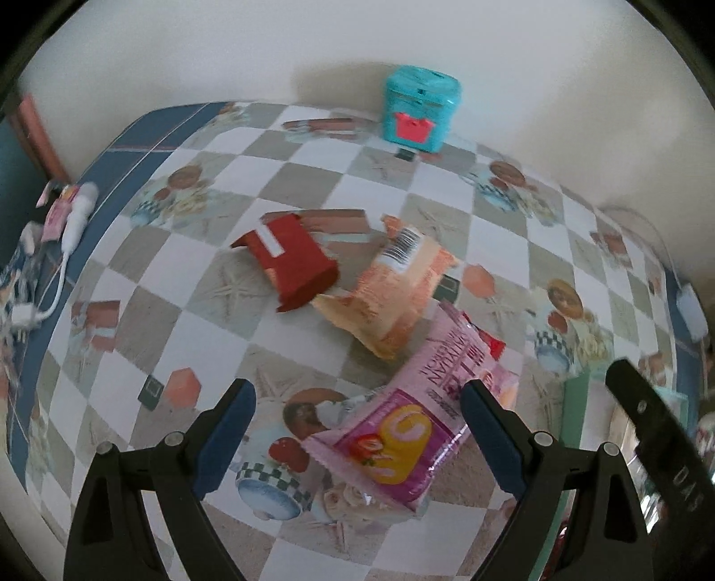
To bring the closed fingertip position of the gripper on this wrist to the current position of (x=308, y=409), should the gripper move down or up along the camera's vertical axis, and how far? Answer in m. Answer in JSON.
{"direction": "down", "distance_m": 0.029}

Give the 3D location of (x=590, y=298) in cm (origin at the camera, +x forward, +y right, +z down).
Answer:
(21.2, 24.7, -0.9)

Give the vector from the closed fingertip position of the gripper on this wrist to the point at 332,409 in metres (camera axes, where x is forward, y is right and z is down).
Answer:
(0.013, -0.013, 0.021)

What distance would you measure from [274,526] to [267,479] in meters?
0.04

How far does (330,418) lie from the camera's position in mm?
143

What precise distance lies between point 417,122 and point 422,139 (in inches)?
1.01

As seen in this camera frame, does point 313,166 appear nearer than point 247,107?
Yes

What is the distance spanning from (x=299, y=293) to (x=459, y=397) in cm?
11.5

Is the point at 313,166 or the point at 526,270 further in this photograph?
the point at 313,166

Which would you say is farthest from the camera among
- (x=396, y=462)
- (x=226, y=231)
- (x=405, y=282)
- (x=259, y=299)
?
(x=226, y=231)

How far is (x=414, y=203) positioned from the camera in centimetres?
23.8

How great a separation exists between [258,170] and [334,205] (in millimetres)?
100

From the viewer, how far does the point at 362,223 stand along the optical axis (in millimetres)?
224

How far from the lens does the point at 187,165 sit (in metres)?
0.25

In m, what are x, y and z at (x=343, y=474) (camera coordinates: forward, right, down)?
(0.108, -0.006, 0.076)

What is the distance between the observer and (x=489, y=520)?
0.437 ft

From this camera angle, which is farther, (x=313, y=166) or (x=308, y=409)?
(x=313, y=166)

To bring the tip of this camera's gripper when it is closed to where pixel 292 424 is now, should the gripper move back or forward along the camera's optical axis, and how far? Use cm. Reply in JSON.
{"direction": "forward", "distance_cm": 2.9}

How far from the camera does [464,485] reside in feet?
0.48

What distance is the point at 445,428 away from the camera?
0.347ft

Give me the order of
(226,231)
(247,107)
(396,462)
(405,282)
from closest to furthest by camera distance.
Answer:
(396,462) → (405,282) → (226,231) → (247,107)

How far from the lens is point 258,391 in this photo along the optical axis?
16.6 centimetres

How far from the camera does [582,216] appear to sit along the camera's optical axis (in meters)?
0.26

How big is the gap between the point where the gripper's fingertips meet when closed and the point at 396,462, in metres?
0.04

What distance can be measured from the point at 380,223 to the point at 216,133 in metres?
0.27

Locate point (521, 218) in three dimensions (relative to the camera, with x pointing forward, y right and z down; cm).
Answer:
(24.5, 17.7, -9.6)

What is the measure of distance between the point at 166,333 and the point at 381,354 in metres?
0.16
